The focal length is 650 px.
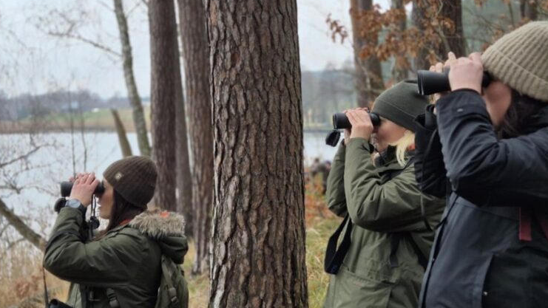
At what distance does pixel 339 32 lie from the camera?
9.45m

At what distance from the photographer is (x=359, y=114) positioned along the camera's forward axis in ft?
10.1

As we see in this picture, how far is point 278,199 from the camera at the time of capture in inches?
136

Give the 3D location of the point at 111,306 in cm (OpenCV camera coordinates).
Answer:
(-78, 73, 315)

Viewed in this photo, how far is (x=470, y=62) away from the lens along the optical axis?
2.03 meters

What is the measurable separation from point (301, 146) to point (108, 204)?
3.54 feet

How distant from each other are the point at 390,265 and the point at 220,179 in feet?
3.53

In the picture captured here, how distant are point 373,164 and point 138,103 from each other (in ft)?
41.0

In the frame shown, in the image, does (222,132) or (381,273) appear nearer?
(381,273)

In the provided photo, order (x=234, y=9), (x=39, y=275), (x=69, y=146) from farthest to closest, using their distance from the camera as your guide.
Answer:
1. (x=69, y=146)
2. (x=39, y=275)
3. (x=234, y=9)

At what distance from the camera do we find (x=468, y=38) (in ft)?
31.1

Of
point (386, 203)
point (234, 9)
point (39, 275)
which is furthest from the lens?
point (39, 275)

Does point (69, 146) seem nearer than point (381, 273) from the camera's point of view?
No

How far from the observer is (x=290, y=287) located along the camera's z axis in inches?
138

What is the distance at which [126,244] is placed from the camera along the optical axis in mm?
3173

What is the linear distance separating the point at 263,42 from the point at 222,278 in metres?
1.27

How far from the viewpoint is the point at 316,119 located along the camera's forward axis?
14.8m

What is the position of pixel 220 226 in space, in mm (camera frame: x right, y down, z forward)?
(-287, 387, 3480)

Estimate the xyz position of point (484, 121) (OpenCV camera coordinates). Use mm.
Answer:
(629, -97, 1924)

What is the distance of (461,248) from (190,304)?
4.57 metres

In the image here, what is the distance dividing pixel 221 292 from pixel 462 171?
192cm

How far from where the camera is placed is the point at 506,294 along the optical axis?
192 cm

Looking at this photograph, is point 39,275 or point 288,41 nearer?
point 288,41
